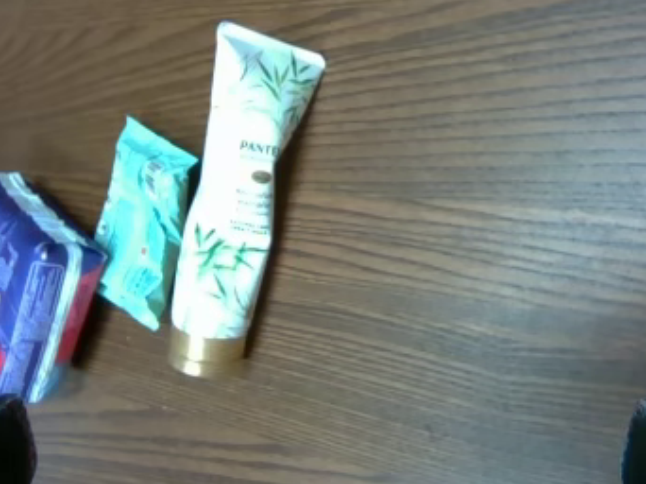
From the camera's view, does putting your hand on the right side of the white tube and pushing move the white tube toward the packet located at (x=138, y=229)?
Yes.
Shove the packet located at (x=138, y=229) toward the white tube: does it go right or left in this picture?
Right.
